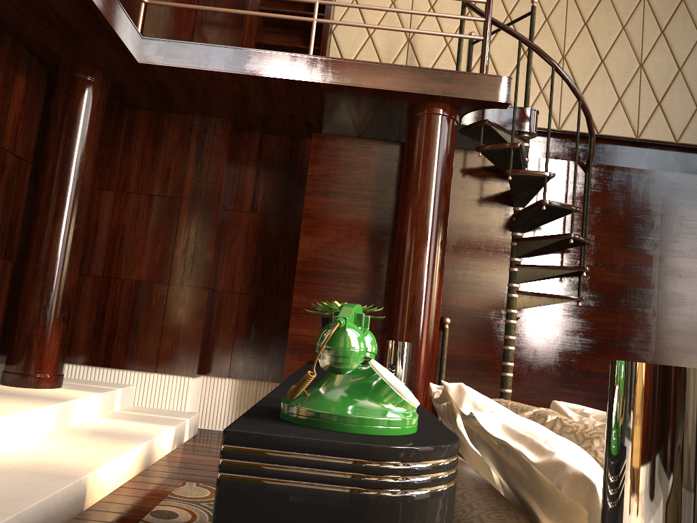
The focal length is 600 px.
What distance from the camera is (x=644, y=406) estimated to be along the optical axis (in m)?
0.42

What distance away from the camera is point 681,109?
4.64 m

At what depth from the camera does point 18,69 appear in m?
3.45

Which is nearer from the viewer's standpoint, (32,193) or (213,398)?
(32,193)

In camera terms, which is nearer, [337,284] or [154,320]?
[337,284]

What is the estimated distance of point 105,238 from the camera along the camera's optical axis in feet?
13.8

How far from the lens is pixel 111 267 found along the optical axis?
4.18m

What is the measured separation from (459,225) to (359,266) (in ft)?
2.33

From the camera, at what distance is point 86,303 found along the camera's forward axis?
4149 millimetres

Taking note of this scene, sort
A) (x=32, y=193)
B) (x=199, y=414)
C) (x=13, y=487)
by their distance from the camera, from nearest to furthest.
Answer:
1. (x=13, y=487)
2. (x=32, y=193)
3. (x=199, y=414)

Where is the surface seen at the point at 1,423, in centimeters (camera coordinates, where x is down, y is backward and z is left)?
(67, -249, 143)

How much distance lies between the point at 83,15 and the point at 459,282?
2.61 metres

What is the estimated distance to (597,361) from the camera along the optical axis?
3836 mm

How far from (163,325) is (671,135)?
401 centimetres

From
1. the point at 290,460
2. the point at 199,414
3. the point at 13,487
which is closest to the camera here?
the point at 290,460

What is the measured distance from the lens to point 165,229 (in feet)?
13.8

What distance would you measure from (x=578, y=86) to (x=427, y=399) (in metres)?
2.78

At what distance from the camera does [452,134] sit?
12.0 ft

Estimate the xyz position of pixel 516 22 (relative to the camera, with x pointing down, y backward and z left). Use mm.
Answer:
(-1690, -4265, -1185)

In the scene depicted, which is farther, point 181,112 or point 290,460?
point 181,112

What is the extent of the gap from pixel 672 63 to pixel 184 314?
4.14 m

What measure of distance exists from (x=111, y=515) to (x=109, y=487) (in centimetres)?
28

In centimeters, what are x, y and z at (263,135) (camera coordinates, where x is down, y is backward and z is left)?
(-95, -456, 65)
